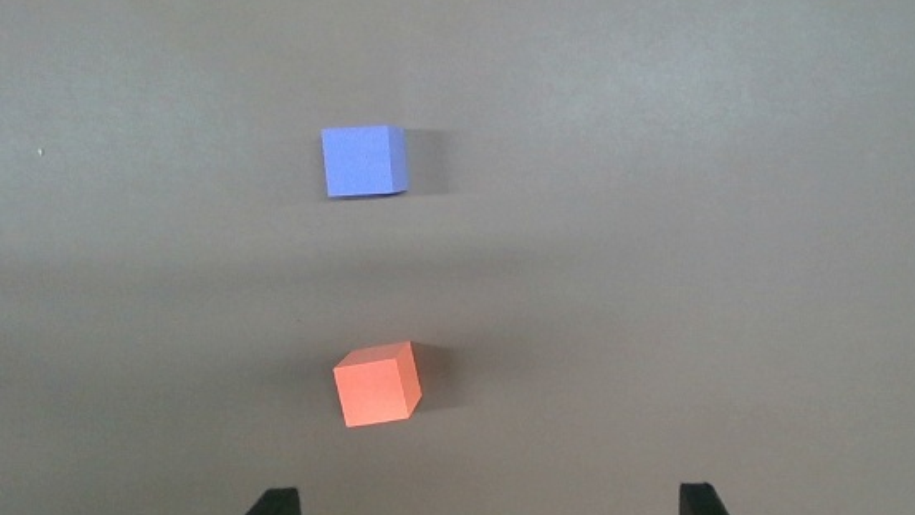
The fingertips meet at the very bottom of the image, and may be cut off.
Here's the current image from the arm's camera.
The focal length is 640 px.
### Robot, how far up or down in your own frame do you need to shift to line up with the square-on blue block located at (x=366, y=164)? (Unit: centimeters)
9.9 centimetres up

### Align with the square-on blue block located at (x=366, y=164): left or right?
left

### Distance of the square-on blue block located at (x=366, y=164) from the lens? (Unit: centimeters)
56.5 centimetres

